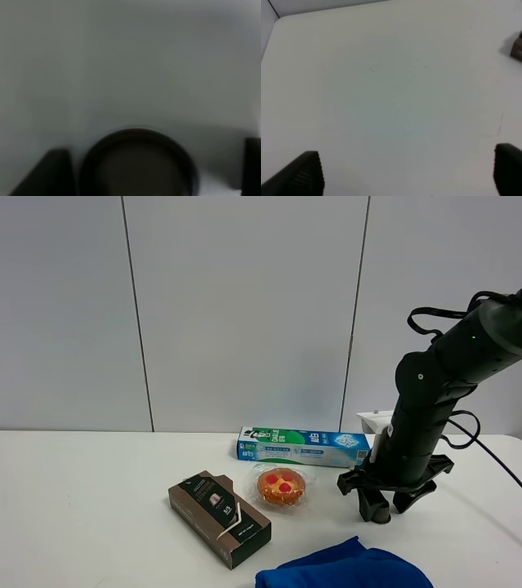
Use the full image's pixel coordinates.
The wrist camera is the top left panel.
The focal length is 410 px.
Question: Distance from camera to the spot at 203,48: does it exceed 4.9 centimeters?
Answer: Yes

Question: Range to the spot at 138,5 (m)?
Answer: 0.114 meters or so.

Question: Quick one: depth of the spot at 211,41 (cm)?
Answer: Depth: 11.7 centimeters.

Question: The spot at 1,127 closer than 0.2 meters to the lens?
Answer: Yes

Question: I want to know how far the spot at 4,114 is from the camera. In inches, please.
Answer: Around 4.7 inches.

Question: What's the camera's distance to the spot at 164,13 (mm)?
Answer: The spot at 164,13 sits about 115 millimeters away.

